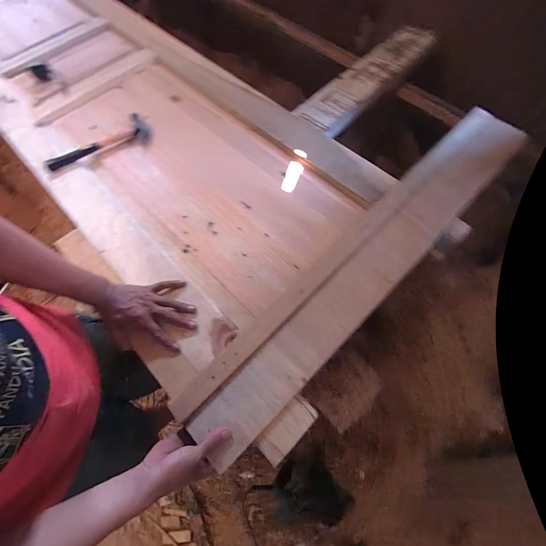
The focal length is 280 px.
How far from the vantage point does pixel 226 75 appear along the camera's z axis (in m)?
0.86

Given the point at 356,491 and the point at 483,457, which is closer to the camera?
the point at 483,457

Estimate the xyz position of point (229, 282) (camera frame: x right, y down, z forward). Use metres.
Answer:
(-0.090, 0.020, 0.571)

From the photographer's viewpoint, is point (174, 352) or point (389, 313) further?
point (389, 313)

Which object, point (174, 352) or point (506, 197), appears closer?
point (174, 352)

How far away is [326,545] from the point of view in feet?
3.24

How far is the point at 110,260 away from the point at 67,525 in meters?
0.44

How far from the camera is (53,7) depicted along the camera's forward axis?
122.4cm

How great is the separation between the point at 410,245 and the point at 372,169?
225 mm

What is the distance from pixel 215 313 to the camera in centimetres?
54.0

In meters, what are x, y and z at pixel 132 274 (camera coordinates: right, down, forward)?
(-0.291, 0.003, 0.572)

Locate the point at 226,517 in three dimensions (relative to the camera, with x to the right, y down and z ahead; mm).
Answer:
(-183, 956, 1077)

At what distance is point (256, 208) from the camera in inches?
25.36

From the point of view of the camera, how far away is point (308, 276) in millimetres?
555

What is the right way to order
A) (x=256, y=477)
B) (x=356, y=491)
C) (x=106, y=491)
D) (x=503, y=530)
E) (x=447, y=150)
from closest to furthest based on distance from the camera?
(x=106, y=491), (x=447, y=150), (x=503, y=530), (x=356, y=491), (x=256, y=477)

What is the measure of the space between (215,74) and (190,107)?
142 millimetres

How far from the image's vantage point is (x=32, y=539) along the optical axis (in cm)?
29.6

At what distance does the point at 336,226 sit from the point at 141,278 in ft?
1.41

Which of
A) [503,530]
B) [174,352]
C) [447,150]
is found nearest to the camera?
[174,352]

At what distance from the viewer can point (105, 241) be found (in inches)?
24.61

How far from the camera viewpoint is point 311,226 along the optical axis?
61.2 cm

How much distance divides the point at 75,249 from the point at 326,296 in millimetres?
551

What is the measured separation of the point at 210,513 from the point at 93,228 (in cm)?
116.1
